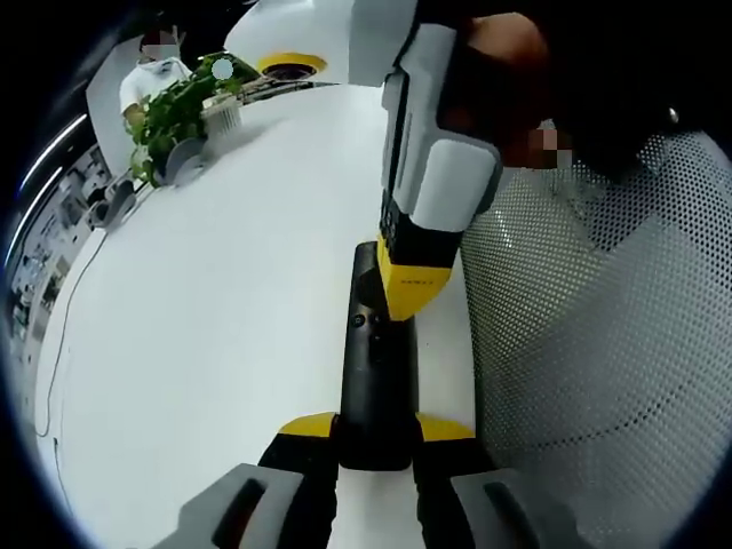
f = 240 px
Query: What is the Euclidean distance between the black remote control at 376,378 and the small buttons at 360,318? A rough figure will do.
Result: Best guess: 4 cm.
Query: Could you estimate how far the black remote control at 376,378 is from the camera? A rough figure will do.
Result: Roughly 12 cm from the viewpoint.
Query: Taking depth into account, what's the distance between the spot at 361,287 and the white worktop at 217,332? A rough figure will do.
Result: I'd say 12 cm.
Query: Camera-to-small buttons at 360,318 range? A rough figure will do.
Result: The small buttons at 360,318 sit about 14 cm away.
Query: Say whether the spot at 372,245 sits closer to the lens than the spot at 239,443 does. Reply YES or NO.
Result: NO
